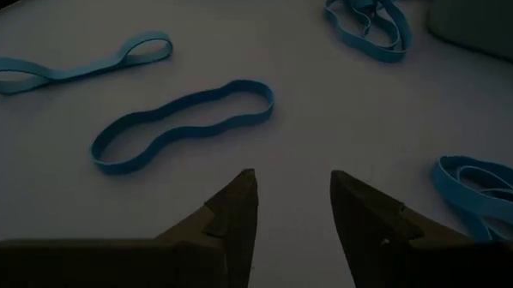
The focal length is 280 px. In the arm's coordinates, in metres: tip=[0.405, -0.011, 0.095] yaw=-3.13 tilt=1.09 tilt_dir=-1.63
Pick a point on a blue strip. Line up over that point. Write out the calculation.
Blue strip: pixel (238, 86)
Where the gripper would land: (267, 262)
Offset right in the image ≈ -0.030 m
Offset up in the image ≈ 0.156 m
Image right, in the arm's axes = (cos(yaw), sin(yaw)) = (cos(-3.13), sin(-3.13)) = (-1.000, -0.012)
Image up, in the arm's axes = (-sin(yaw), cos(yaw)) = (0.012, -1.000)
Move = offset right · image right + offset up · image up = -0.030 · (-1.000, -0.012) + 0.156 · (0.012, -1.000) = (0.032, -0.156) m
Goal = tip + move = (0.405, -0.011) + (0.032, -0.156) = (0.437, -0.167) m
Distance to move = √(0.032² + (-0.156)²) = 0.159 m
Lined up before the move (within 0.02 m)? 0.159 ≥ 0.02, so no
